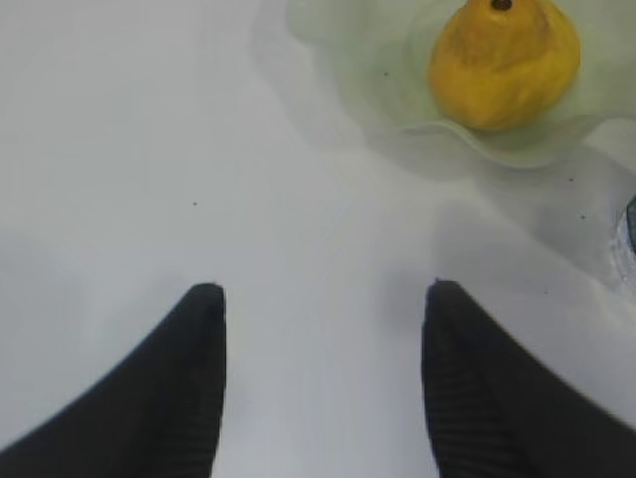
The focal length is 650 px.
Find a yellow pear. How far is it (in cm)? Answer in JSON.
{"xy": [506, 55], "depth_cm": 30.0}
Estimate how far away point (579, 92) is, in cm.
36.1
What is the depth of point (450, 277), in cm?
31.5
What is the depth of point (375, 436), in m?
0.281
